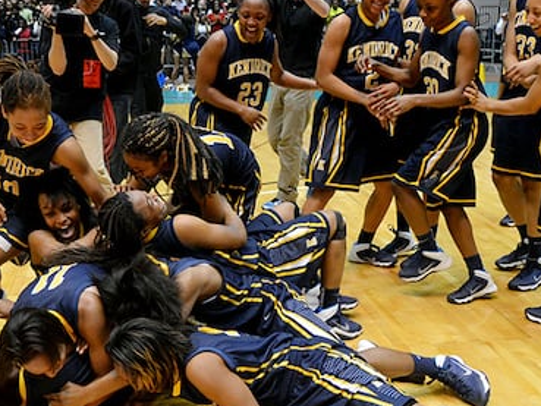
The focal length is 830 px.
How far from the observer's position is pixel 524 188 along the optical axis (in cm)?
468

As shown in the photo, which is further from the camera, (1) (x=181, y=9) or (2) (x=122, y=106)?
(1) (x=181, y=9)

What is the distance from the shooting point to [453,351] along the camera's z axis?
12.1ft

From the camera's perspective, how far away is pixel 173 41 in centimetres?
1438

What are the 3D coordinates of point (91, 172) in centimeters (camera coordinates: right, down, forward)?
(-76, -13, 348)

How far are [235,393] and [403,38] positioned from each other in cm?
261

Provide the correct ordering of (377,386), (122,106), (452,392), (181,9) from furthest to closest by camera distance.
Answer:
(181,9) → (122,106) → (452,392) → (377,386)

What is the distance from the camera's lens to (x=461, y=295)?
4283 mm

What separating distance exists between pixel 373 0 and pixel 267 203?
7.67 ft

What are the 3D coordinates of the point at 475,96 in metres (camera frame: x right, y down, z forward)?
(0.98, -0.51, 4.04)

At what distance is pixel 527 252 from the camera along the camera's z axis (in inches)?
187

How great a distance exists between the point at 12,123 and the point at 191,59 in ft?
41.4

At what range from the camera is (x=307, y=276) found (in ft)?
11.9

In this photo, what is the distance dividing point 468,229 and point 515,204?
0.50 metres

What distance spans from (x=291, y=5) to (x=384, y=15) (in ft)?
6.85

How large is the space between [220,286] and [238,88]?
1816 mm

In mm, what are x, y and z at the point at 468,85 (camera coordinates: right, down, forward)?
(983, -583, 4207)

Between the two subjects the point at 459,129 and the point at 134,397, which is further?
the point at 459,129

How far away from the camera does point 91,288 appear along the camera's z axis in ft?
9.33

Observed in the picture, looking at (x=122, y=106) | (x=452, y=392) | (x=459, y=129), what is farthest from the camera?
(x=122, y=106)

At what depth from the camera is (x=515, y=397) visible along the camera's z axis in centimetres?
322

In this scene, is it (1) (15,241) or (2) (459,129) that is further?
(2) (459,129)

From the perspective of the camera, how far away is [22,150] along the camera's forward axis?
3.45 meters
